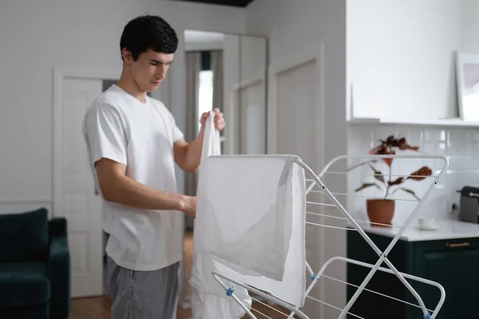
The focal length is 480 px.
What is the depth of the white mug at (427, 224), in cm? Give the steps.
Opposite edges: (419, 227), (436, 227)
Physical size ≈ 10.7 cm
Size in the image = 436 - 419 = 17 px
Distance = focal length * physical size / size in the image = 480 * 10.7 / 17 = 302.1 cm
